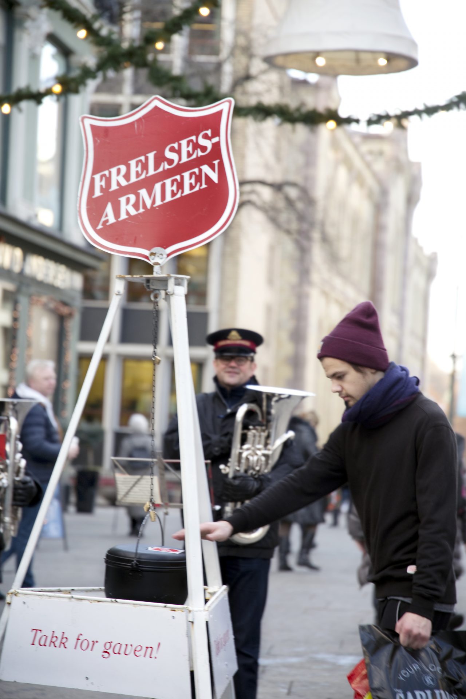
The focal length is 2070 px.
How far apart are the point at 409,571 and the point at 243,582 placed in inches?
125

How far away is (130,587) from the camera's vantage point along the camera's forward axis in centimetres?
808

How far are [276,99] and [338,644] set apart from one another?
3760 cm

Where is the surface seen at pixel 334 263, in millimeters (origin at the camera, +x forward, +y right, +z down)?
(49387, 2433, -2050)

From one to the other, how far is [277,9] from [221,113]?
56.1 m

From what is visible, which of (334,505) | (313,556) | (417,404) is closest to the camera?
(417,404)

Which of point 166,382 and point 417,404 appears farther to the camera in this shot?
point 166,382

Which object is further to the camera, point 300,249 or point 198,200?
point 300,249

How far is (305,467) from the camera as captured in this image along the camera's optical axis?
27.5 ft

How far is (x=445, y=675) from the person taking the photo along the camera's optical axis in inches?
274

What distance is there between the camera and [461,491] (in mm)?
16361

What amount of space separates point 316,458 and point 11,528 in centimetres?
489

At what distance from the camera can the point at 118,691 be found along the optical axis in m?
7.67

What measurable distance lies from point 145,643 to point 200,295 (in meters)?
50.2

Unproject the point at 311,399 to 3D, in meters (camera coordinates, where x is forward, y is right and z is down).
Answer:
(69.35, 2.62, 1.68)

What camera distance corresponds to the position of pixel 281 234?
64.2 metres

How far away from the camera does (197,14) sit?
16803 mm

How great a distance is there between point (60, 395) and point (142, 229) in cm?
2798

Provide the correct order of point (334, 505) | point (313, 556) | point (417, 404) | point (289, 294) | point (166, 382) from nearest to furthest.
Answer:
point (417, 404) → point (313, 556) → point (334, 505) → point (166, 382) → point (289, 294)

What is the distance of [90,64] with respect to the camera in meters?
35.9

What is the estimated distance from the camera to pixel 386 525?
24.2 ft

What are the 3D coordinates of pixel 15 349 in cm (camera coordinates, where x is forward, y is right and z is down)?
(3193, -336, 0)

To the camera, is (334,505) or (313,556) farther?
(334,505)
